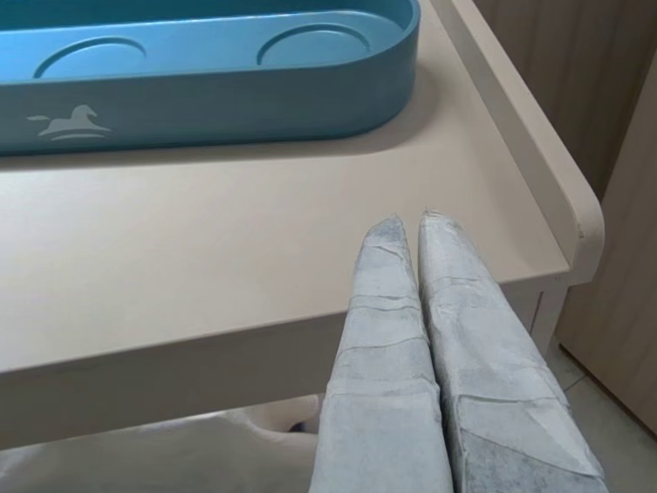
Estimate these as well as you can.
Determine the distance from pixel x=298, y=308 to pixel x=646, y=462. I need it in inches. -> 41.5
What depth would a depth sensor at the camera report for pixel x=577, y=201 in inches? -> 10.0
How far away does pixel x=298, y=308 sit from the point where this was shot in inches? -> 10.4
